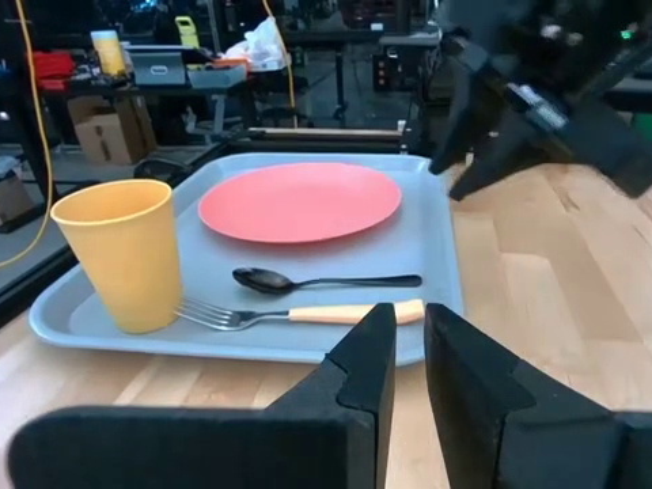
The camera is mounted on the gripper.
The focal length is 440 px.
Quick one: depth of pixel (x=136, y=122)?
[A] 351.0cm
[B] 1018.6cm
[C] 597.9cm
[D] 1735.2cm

A

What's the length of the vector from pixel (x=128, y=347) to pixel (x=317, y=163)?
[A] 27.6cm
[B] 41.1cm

B

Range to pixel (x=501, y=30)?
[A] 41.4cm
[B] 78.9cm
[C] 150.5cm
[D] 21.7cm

D

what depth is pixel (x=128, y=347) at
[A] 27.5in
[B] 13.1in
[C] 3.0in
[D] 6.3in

B

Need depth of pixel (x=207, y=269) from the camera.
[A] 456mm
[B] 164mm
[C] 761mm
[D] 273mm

A

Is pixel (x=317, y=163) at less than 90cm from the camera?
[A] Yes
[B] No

A

